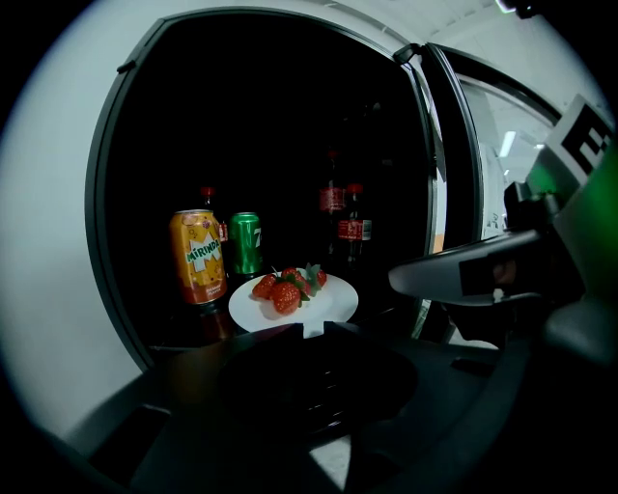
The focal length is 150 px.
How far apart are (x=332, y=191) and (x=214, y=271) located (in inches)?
8.61

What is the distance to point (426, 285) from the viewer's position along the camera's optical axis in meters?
0.079

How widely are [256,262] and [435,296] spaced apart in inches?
9.61

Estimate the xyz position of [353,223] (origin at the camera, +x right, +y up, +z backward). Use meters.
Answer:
(0.065, 0.036, -0.208)

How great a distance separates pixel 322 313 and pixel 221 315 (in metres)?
0.105

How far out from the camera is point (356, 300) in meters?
0.150

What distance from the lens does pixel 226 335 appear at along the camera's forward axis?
110 mm

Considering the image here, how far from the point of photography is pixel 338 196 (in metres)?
0.245

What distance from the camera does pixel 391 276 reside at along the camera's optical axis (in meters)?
0.099

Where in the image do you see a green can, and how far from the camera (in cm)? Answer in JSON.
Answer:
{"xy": [245, 243], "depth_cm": 22.8}

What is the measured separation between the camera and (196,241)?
0.128 meters

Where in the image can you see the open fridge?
(270, 116)

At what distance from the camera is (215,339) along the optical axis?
0.114m

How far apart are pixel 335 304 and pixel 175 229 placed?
7.29 inches

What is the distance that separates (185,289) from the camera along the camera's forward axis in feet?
0.423

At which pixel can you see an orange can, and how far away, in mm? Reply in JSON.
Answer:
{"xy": [196, 256], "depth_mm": 129}

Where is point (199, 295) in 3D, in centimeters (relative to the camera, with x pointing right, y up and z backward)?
(-12.3, -5.4, -13.5)
